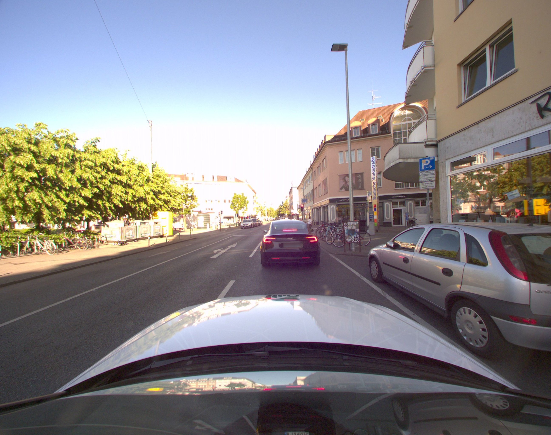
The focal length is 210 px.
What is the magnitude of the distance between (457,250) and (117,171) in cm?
1904

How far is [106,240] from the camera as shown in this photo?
46.4ft

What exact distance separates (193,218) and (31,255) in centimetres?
3288

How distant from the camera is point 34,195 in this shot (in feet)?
32.1

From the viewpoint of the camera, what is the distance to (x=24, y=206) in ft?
31.2

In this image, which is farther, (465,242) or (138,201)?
(138,201)

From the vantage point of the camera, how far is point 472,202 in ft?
26.9

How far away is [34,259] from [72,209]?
443 cm

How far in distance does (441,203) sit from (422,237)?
22.6ft

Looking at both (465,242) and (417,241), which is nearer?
(465,242)

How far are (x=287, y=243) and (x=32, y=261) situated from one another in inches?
445

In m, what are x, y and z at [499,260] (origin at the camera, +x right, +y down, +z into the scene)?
(2.27, 0.45, 2.13)

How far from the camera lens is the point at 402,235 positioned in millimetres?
3872

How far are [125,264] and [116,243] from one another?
25.8 ft

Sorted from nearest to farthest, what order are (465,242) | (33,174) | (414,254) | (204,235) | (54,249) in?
(465,242)
(414,254)
(33,174)
(54,249)
(204,235)

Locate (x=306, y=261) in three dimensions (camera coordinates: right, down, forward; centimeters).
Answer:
(87, 142, 651)

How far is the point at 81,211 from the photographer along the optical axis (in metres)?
12.8

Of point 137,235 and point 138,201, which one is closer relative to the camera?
point 137,235

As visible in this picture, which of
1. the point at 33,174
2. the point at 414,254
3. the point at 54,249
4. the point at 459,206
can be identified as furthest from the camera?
the point at 54,249

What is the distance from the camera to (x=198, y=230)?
3080 centimetres

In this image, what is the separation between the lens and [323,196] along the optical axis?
3109 centimetres

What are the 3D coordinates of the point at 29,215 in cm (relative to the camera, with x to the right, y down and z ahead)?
(-1238, -4, 1020)

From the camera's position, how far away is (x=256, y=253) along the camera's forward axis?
8847mm
